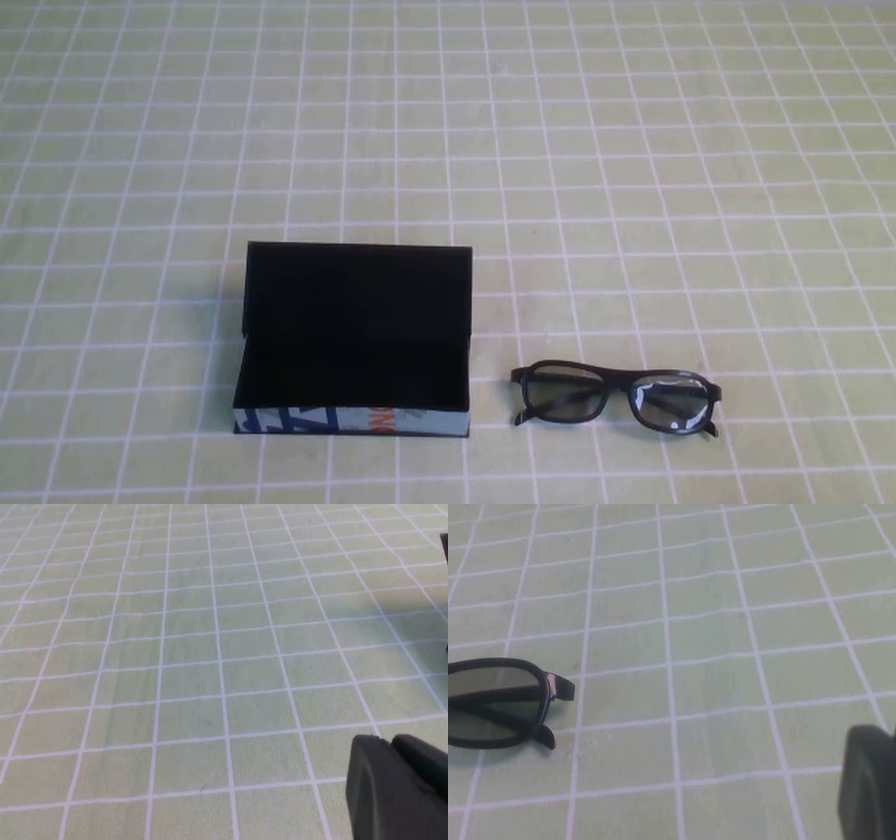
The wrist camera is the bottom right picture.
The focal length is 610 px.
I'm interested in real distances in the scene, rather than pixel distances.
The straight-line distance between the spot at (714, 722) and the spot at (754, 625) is three inches.
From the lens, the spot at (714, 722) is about thirteen inches away.
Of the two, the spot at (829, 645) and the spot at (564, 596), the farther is the spot at (564, 596).
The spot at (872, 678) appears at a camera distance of thirteen inches.
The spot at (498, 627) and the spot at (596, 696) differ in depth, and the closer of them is the spot at (596, 696).
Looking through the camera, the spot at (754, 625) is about fifteen inches away.
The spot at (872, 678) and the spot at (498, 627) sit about nine inches from each other.
